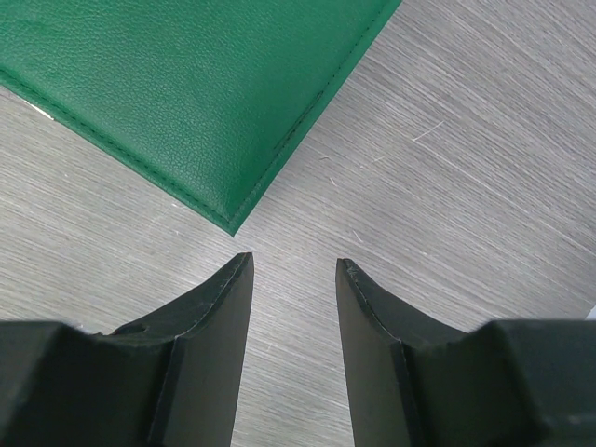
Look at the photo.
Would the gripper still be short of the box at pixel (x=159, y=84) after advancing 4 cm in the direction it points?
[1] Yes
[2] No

[1]

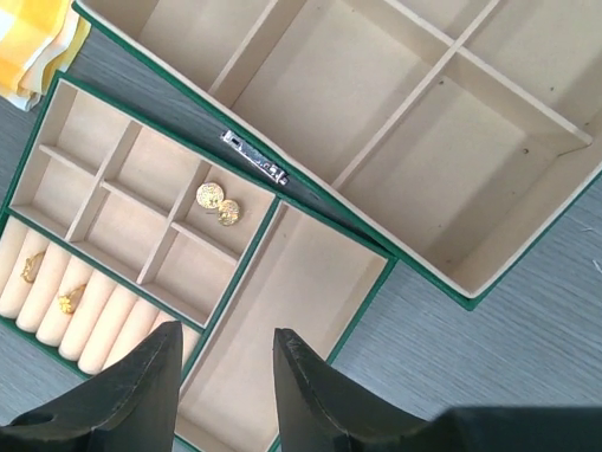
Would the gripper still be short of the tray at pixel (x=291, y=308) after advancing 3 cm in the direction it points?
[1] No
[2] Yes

[2]

